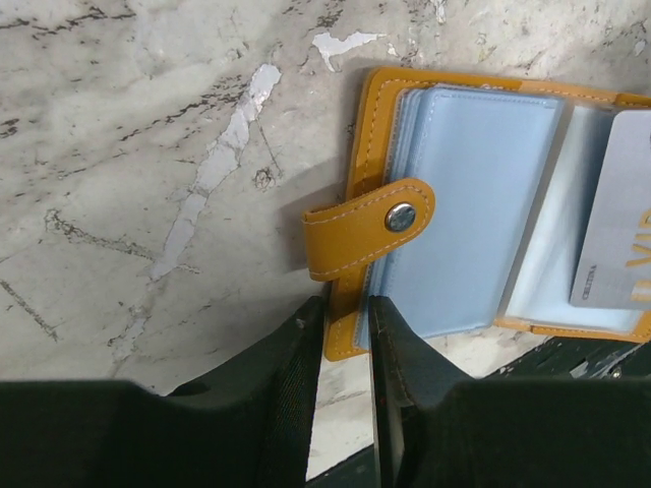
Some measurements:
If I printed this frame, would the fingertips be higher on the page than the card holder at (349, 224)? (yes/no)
no
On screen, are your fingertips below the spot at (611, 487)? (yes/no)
no
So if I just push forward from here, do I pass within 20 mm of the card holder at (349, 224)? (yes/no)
no
